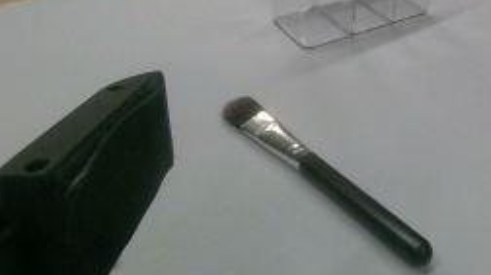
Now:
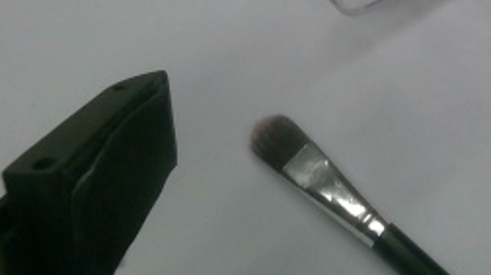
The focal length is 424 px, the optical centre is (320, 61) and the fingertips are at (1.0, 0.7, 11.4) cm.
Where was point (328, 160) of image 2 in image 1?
[274, 118]
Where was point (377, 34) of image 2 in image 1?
[327, 61]
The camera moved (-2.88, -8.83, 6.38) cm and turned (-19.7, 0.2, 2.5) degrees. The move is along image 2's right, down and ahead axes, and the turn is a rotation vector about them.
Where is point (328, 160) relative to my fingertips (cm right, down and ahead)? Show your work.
In image 1: (274, 118)
Lens distortion: small
With the camera's turn undone = (274, 118) rotated by (19.7, -0.2, -2.5) degrees = (271, -27)
Parallax in y = -27 - 160 = -187 px
Pixels from centre = -27 - 61 = -88 px
Depth = (focal length * move down - pixels from centre * move ahead) / parallax = (424 * (-8.83) - (-88) * 6.38) / (-187) = (-3743.92 - (-561.44)) / (-187) = -3182.48 / (-187) = 17.0 cm
Right of the camera = (x - centre x) * depth / focal length = (328 - 320) * 17.0 / 424 = 0.3 cm
Down from the camera = (y - centre y) * depth / focal length = (160 - 61) * 17.0 / 424 = 4.0 cm
From the fingertips = (right, down, depth) - fingertips = (0.3, 4.0, 17.0) - (1.0, 0.7, 11.4) = (-0.7, 3.3, 5.6) cm
If I closed now, would that point be between the fingertips? no
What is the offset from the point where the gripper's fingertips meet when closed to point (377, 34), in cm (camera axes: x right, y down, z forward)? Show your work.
In image 1: (327, 61)
Lens distortion: small
With the camera's turn undone = (327, 61) rotated by (19.7, -0.2, -2.5) degrees = (323, -91)
Parallax in y = -91 - 34 = -125 px
Pixels from centre = -91 - 61 = -152 px
Depth = (focal length * move down - pixels from centre * move ahead) / parallax = (424 * (-8.83) - (-152) * 6.38) / (-125) = (-3743.92 - (-969.76)) / (-125) = -2774.16 / (-125) = 22.2 cm
Right of the camera = (x - centre x) * depth / focal length = (377 - 320) * 22.2 / 424 = 3.0 cm
Down from the camera = (y - centre y) * depth / focal length = (34 - 61) * 22.2 / 424 = -1.4 cm
From the fingertips = (right, down, depth) - fingertips = (3.0, -1.4, 22.2) - (1.0, 0.7, 11.4) = (2.0, -2.1, 10.8) cm
If I closed now, would that point be between the fingertips? no
